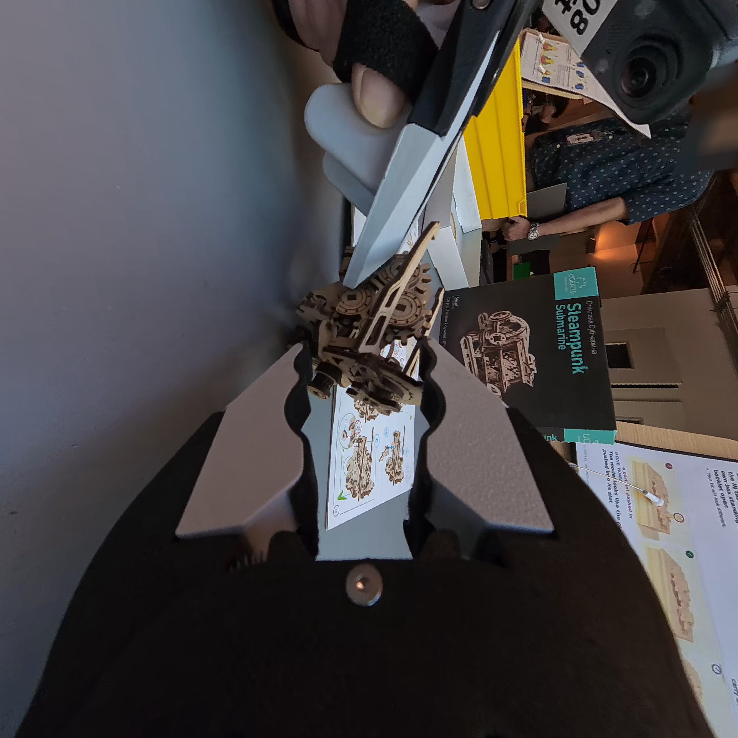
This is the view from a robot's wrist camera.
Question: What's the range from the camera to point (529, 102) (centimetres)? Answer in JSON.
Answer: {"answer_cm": 214}

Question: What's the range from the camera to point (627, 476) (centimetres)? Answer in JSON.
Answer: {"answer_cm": 34}

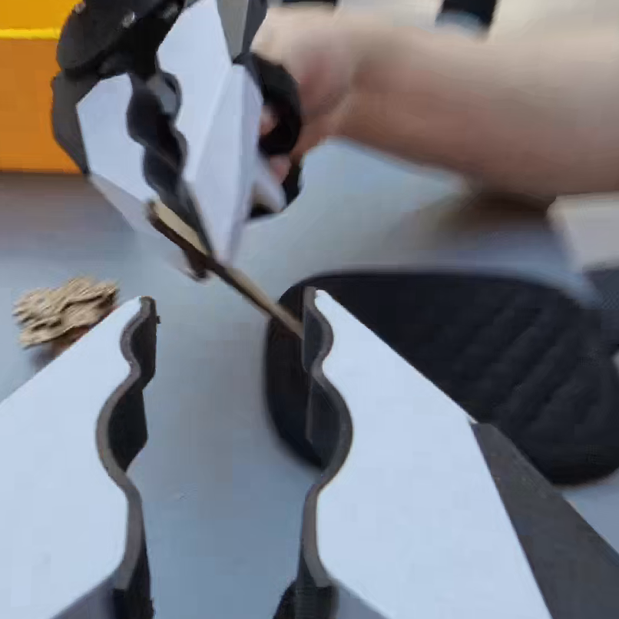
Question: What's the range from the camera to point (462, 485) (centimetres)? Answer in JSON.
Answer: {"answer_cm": 8}

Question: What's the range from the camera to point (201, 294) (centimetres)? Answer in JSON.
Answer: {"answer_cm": 36}

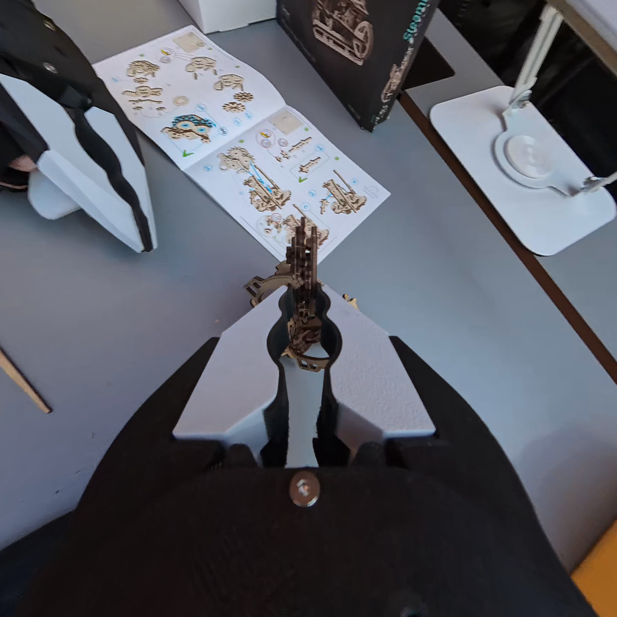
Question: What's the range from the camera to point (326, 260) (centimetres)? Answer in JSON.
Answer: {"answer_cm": 24}

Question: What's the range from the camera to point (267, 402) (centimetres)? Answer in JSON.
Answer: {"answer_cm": 7}

